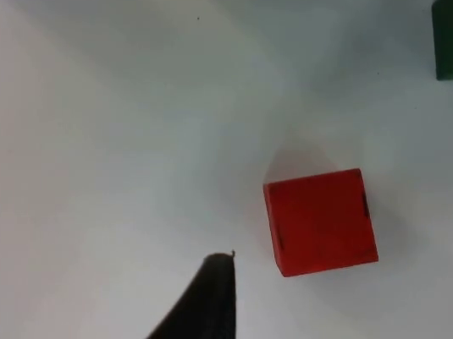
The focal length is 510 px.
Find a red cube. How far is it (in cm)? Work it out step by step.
Position in the image: (321, 228)
Opposite edges: (271, 231), (369, 214)
Size in pixels = sqrt((369 - 271)^2 + (231 - 214)^2) = 99 px
Physical size ≈ 5.1 cm
Distance from the camera = focal length * physical size / size in pixels = 510 * 5.1 / 99 = 26.3 cm
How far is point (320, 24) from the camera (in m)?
0.32
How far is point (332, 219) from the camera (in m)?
0.26
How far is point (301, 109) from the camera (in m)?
0.32
